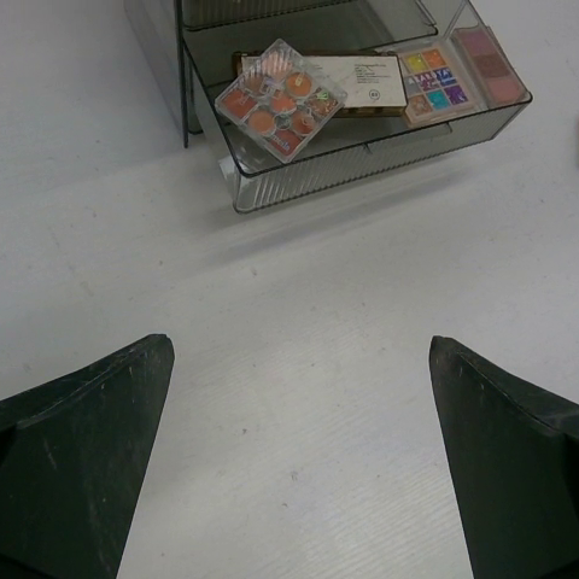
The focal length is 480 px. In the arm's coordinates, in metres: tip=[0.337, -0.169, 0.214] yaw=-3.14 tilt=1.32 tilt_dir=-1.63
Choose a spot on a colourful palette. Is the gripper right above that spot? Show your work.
Colourful palette: at (438, 91)
Going straight down, the gripper lands at: (246, 433)
Offset right in the picture ≈ 0.135 m
Offset up in the picture ≈ 0.270 m
Picture right, in the arm's axes = (cos(yaw), sin(yaw)) = (cos(-3.14), sin(-3.14)) = (-1.000, -0.002)
Picture up, in the arm's axes = (-sin(yaw), cos(yaw)) = (0.002, -1.000)
Move = offset right * picture right + offset up * picture up = 0.135 * (-1.000, -0.002) + 0.270 * (0.002, -1.000) = (-0.134, -0.270) m
Goal = tip + move = (0.337, -0.169) + (-0.134, -0.270) = (0.203, -0.439) m
Distance to move = sqrt((-0.134)^2 + (-0.270)^2) = 0.301 m
Lined up (within 0.02 m)? 0.301 >= 0.02, so no
